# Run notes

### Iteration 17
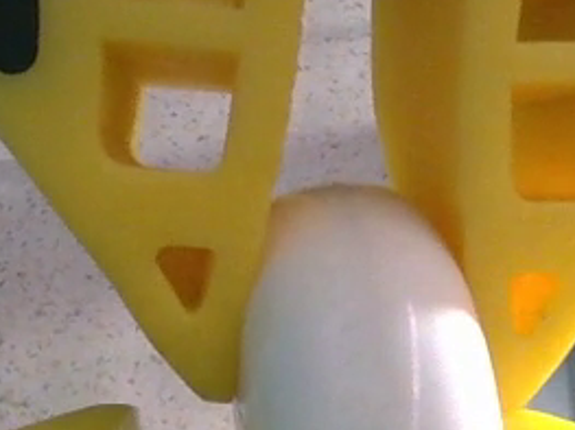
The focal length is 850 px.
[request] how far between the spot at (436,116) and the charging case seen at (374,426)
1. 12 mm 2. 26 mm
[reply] 2.
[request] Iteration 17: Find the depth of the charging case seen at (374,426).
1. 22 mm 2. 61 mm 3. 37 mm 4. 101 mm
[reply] 2.
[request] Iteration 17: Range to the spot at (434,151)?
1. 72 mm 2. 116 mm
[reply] 1.

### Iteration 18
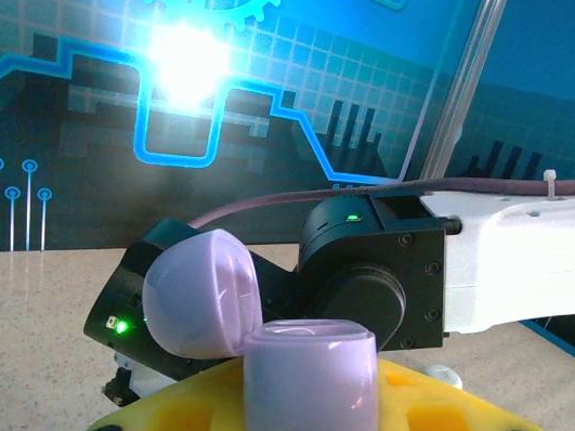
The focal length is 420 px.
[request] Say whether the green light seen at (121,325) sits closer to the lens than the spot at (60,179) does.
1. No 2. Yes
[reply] 2.
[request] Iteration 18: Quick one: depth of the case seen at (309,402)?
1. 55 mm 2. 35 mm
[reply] 1.
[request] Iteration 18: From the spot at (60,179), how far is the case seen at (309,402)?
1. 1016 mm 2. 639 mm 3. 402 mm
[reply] 2.

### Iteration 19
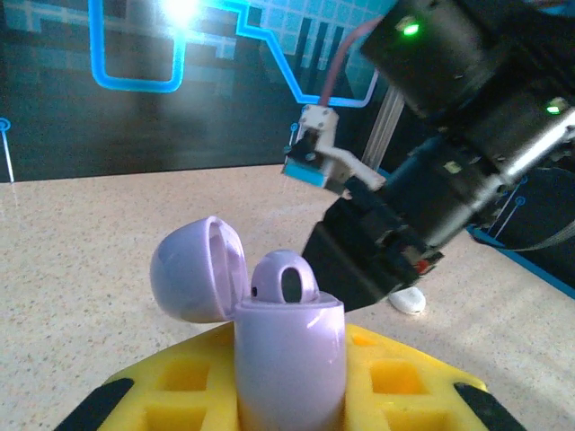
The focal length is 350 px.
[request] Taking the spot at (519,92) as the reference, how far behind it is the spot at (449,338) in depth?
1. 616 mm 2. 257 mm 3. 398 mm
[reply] 2.
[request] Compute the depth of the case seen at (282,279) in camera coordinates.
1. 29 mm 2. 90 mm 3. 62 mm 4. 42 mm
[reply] 3.

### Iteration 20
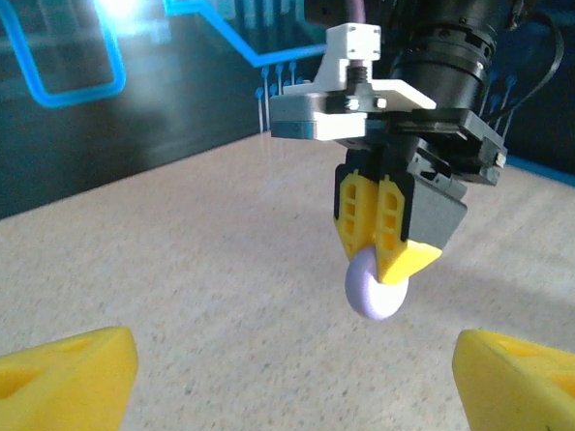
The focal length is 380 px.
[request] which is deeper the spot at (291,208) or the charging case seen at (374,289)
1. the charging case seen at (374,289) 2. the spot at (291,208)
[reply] 2.
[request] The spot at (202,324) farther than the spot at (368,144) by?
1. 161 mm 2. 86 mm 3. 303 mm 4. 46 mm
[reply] 1.

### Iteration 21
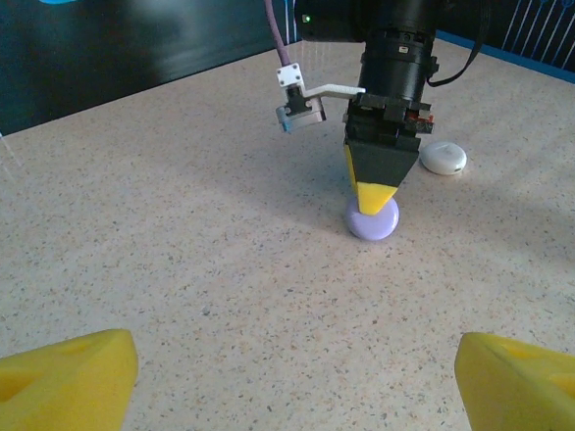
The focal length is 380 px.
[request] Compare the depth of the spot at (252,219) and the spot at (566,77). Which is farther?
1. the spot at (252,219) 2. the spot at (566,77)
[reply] 2.
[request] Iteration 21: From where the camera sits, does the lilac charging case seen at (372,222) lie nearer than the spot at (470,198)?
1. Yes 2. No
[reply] 1.
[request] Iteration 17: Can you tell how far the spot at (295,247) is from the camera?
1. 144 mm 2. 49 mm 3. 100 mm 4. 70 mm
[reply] 4.
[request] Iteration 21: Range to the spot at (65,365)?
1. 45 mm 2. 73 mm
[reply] 2.
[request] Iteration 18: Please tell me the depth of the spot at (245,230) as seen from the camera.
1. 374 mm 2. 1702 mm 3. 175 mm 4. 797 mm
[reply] 4.
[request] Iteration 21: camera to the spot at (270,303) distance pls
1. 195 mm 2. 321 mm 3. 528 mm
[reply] 2.
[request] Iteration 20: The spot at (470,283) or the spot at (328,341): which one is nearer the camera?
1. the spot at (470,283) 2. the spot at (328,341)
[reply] 2.
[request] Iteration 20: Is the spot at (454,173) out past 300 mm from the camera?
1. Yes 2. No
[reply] 2.
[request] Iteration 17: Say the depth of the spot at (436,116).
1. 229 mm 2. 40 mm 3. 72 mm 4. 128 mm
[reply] 3.
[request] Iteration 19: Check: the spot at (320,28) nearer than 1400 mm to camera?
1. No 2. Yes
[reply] 2.
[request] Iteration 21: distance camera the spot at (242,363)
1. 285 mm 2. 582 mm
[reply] 1.
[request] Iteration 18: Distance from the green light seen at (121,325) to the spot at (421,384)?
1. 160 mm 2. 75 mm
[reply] 1.
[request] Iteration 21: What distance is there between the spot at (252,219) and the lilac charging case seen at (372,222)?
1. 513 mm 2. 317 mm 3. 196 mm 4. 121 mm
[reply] 4.
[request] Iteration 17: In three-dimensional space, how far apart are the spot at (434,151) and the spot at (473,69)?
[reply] 10 mm.
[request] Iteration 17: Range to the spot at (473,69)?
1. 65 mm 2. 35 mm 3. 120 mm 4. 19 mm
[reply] 1.
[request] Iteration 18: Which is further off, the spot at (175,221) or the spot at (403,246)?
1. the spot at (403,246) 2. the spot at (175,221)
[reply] 2.
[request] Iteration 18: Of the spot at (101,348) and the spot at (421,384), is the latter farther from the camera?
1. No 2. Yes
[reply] 1.
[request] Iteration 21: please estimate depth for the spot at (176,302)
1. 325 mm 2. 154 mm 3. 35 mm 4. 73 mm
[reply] 1.
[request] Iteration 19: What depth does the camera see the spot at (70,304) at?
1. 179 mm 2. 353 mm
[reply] 2.
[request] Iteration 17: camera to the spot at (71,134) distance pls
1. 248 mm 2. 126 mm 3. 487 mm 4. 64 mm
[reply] 4.
